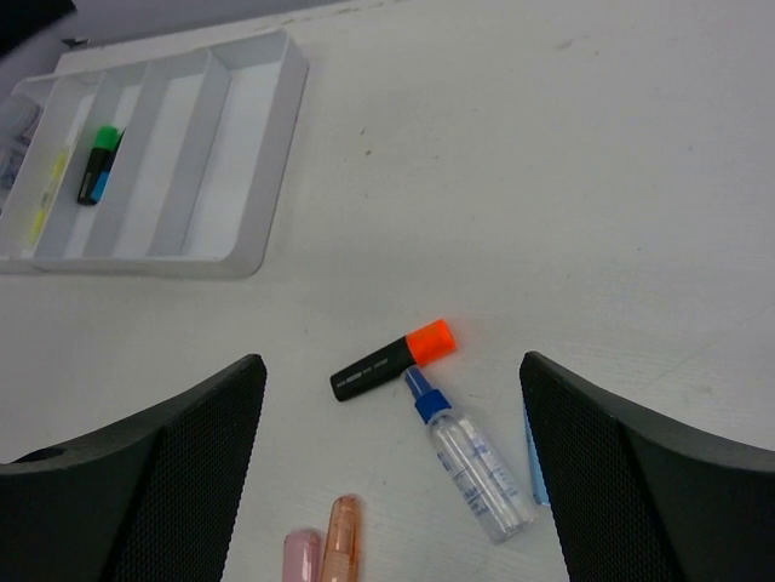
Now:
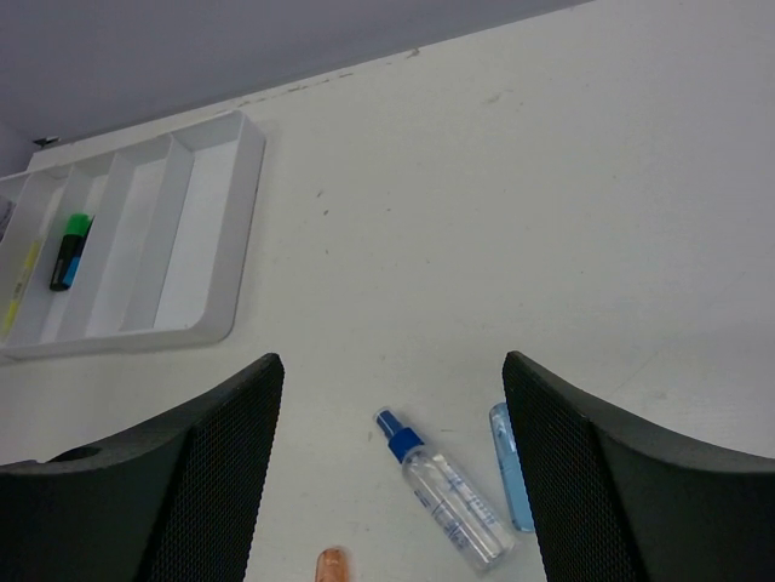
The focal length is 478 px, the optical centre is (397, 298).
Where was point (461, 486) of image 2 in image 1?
[486, 454]
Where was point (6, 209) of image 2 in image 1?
[34, 113]
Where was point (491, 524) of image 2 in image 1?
[512, 496]
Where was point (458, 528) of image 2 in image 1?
[479, 496]
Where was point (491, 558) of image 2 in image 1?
[509, 528]
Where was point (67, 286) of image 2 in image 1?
[94, 202]
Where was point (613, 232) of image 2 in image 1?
[680, 209]
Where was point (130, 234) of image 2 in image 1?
[160, 154]
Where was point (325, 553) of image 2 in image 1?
[340, 500]
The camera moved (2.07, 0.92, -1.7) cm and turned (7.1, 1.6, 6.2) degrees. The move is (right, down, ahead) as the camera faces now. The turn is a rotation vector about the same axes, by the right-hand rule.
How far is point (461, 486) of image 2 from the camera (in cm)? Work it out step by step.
Same point in image 1: (486, 454)
Lens distortion: small
With the camera's turn undone = (486, 454) rotated by (-7.1, -1.6, -6.2) degrees = (497, 511)
Disparity in x = 497 − 461 = 36 px
Pixels from centre = 497 − 397 = 100 px
Depth = (focal length × move right − pixels from centre × move ahead) / disparity = (478 × 2.07 − 100 × (-1.7)) / 36 = (989.46 − (-170)) / 36 = 1159.46 / 36 = 32.2 cm
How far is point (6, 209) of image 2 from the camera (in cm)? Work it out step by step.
Same point in image 1: (34, 113)
Lens distortion: small
With the camera's turn undone = (34, 113) rotated by (-7.1, -1.6, -6.2) degrees = (11, 215)
Disparity in y = 215 − 209 = 6 px, too small to triangulate
Estimated depth ≈ 64.3 cm
